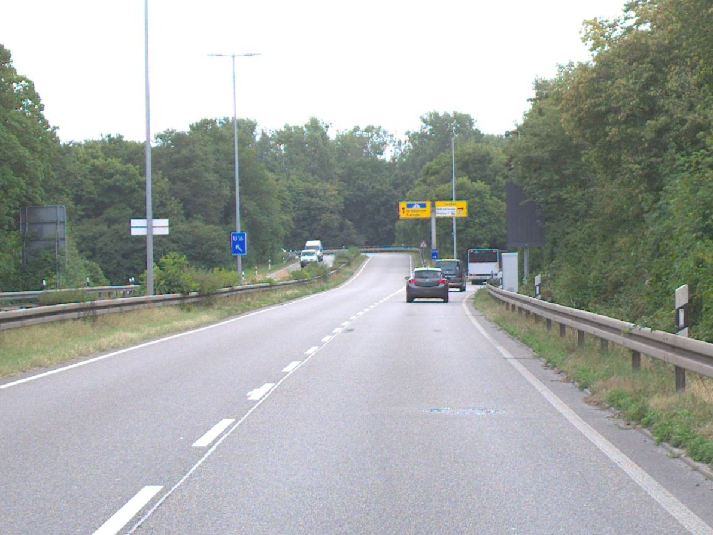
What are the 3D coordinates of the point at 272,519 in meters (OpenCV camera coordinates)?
(-0.52, 1.53, 12.57)

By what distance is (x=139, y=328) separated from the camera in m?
42.1

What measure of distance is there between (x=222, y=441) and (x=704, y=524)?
6344 mm

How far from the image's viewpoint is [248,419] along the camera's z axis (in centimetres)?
2004

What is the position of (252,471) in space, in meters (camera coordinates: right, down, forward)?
(-0.77, 1.51, 15.33)

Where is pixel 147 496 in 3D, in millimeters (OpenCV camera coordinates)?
(-1393, 1514, 13678)

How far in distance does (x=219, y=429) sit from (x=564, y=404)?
198 inches

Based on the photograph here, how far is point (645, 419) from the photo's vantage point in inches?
768

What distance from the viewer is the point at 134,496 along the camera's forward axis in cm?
1360

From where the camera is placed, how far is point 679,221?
51752 mm

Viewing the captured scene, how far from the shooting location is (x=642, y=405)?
2022cm

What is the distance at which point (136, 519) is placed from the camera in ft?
41.0

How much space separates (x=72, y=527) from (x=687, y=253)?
3714 centimetres

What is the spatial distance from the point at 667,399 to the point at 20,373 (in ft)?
33.3

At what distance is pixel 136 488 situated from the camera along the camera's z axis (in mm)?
14247

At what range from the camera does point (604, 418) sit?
20.6 meters
